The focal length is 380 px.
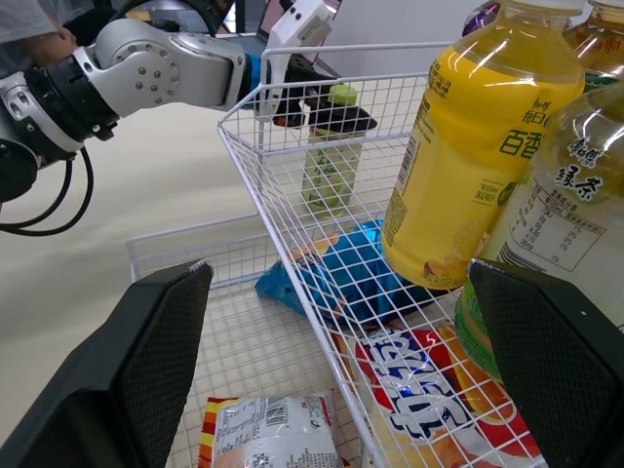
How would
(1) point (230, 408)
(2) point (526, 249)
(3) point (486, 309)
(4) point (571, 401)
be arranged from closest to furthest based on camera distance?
(4) point (571, 401)
(3) point (486, 309)
(2) point (526, 249)
(1) point (230, 408)

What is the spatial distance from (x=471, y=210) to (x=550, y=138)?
48 mm

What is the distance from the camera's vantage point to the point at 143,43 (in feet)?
0.906

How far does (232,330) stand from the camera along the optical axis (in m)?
0.335

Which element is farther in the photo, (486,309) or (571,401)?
(486,309)

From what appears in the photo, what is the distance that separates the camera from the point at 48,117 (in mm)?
277

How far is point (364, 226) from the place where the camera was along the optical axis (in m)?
0.296

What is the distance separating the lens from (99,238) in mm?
393

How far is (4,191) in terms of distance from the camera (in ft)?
0.905

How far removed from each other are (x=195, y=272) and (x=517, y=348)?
7.3 cm

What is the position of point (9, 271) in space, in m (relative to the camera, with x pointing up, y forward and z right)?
(-0.034, 0.352, -0.284)

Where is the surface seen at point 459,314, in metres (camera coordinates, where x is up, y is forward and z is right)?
(-0.039, 0.185, 0.071)

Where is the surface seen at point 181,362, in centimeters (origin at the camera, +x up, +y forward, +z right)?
(-2.6, 7.8, -2.7)

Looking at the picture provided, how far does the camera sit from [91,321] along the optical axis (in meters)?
0.329

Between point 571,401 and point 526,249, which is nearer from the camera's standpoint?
point 571,401

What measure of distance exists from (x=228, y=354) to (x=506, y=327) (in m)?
0.271

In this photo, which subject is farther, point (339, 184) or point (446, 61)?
point (339, 184)

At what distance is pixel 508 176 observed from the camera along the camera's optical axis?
15.5 cm

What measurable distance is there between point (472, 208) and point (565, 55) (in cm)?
6.6

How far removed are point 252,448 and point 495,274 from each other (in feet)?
0.664

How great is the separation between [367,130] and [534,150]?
0.270m

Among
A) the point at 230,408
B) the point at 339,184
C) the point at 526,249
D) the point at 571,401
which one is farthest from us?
the point at 339,184

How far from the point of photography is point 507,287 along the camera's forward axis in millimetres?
85
